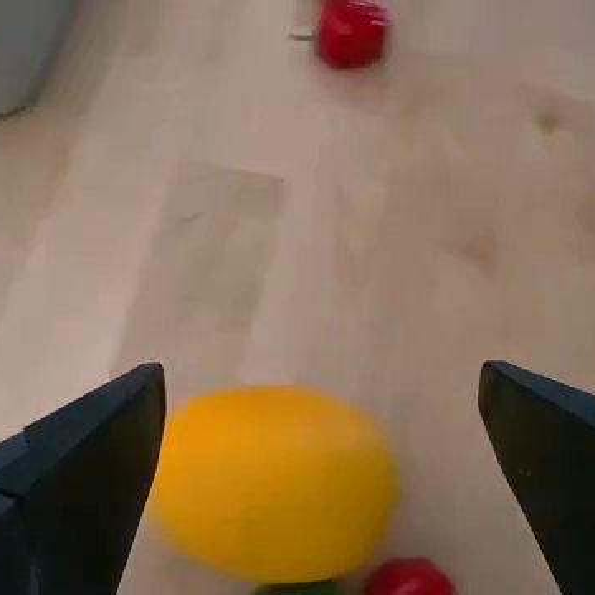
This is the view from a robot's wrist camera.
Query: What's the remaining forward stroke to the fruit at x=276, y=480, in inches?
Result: Approx. 0.7 inches
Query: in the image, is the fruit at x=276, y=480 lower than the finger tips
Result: Yes
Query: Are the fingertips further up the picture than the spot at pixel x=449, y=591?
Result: Yes
